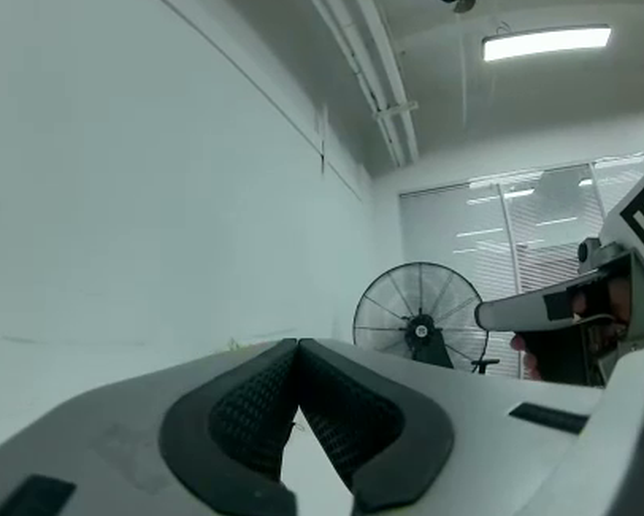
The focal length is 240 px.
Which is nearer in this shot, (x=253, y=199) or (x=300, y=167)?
(x=253, y=199)

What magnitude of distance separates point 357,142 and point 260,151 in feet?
5.973

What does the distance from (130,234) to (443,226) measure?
2567 mm

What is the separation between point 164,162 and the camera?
53.5cm

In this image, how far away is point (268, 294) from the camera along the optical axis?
36.81 inches

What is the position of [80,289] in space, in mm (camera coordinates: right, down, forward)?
(-490, 85, 356)

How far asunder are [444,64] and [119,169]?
3148 mm

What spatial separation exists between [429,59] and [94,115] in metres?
2.916

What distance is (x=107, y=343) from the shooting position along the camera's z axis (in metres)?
0.401

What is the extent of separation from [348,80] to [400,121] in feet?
2.363

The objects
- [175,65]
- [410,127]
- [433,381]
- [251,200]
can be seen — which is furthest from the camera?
[410,127]

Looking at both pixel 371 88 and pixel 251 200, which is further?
pixel 371 88

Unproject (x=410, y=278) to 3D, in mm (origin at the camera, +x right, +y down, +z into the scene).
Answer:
(523, 128, 1420)

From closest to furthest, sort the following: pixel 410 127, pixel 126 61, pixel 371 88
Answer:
pixel 126 61 → pixel 371 88 → pixel 410 127

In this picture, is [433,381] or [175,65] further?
[175,65]

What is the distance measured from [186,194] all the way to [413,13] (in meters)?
2.562

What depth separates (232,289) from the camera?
0.763 m

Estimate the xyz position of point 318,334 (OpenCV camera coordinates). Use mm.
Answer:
(-17, 409, 1282)

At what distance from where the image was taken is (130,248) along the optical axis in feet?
1.518

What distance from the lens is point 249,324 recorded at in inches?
32.62

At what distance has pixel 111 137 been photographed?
396mm

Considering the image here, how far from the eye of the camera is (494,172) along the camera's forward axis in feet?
7.074

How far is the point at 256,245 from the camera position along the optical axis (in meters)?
0.883
